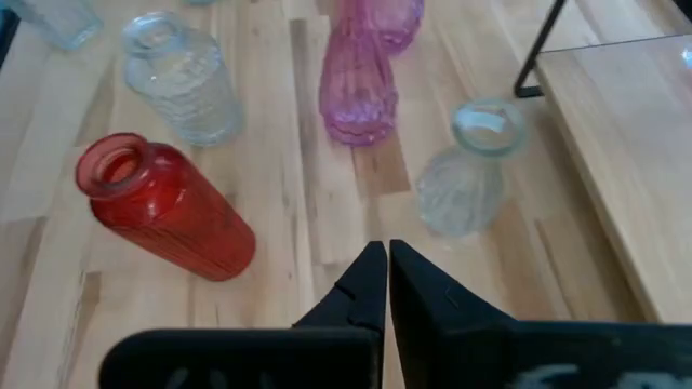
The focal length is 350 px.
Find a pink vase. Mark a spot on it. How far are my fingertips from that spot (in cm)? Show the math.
Where the fingertips would meet: at (388, 255), depth ≈ 10.9 cm
Pink vase: at (359, 96), depth ≈ 27.7 cm
Ahead = object depth - fingertip depth = 27.7 - 10.9 = 16.8 cm
Right of the fingertips ≈ -0.6 cm
Down from the fingertips ≈ -9.6 cm
Straight-line distance = √(ahead² + right² + down²) = √(16.8² + (-0.6)² + (-9.6)²) = 19.4 cm
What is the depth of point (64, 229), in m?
0.290
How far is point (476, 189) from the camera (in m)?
0.211
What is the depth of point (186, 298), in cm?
25.9
